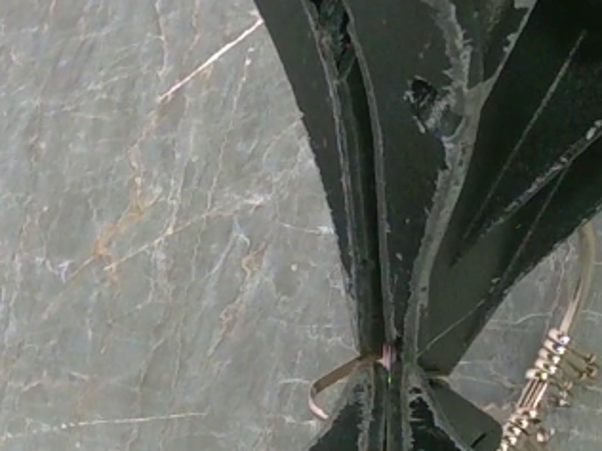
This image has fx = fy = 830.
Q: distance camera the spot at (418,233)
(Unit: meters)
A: About 0.122 m.
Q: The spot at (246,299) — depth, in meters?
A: Approximately 0.340 m.
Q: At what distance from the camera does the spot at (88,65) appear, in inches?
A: 17.8 in or so.
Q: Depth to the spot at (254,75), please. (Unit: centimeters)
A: I'd say 39.4 cm.
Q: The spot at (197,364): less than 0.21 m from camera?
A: No
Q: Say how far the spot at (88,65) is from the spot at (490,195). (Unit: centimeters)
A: The distance is about 35.3 cm.
